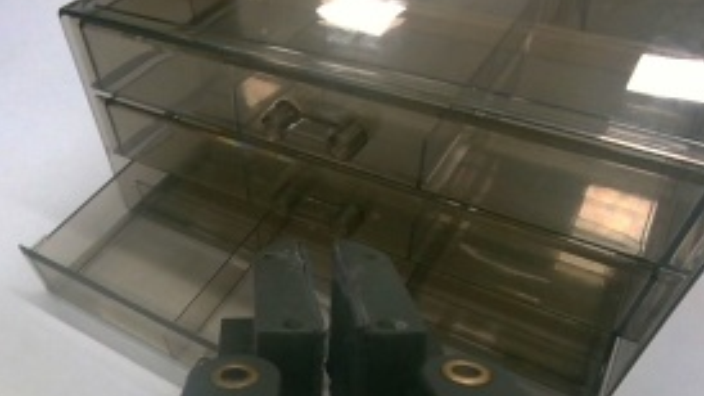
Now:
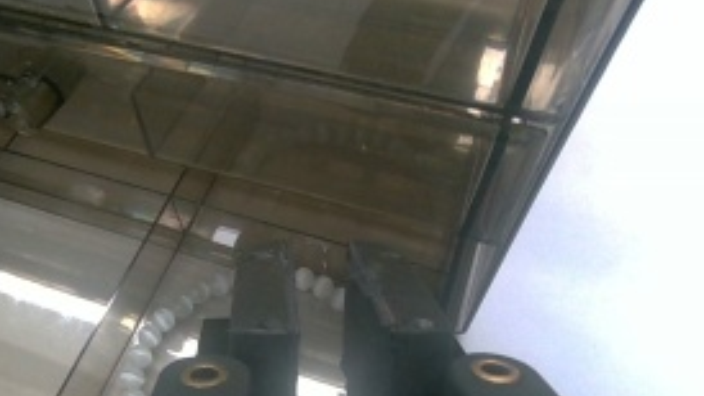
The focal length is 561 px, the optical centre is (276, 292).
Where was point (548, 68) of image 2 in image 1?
[690, 240]
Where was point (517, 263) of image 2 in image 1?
[643, 365]
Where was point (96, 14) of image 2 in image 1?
[416, 181]
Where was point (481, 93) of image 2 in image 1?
[644, 252]
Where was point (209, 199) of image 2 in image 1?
[416, 290]
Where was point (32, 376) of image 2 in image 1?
hidden
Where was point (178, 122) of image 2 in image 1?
[438, 242]
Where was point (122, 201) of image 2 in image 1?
hidden
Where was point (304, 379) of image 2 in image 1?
out of view
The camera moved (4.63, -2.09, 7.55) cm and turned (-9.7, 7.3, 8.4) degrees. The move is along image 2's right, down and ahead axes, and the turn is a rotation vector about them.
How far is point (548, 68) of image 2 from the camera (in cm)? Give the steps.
Match in image 1: (690, 240)
Lens distortion: small
Corrected for the turn = (690, 240) rotated by (9.7, -7.3, -8.4) degrees = (584, 97)
Disparity in x = 584 − 548 = 36 px
Pixels from centre = 584 − 276 = 308 px
Depth = (focal length × move right − pixels from centre × move ahead) ÷ disparity = (561 × 4.63 − 308 × 7.55) ÷ 36 = (2597.43 − 2325.4) ÷ 36 = 272.03 ÷ 36 = 7.6 cm
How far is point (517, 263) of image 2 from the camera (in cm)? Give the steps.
Match in image 1: (643, 365)
Lens distortion: small
Corrected for the turn = (643, 365) rotated by (9.7, -7.3, -8.4) degrees = (548, 223)
Disparity in y = 223 − 263 = -40 px
Pixels from centre = 223 − 292 = -69 px
Depth = (focal length × move down − pixels from centre × move ahead) ÷ disparity = (561 × (-2.09) − (-69) × 7.55) ÷ (-40) = (-1172.49 − (-520.95)) ÷ (-40) = -651.54 ÷ (-40) = 16.3 cm
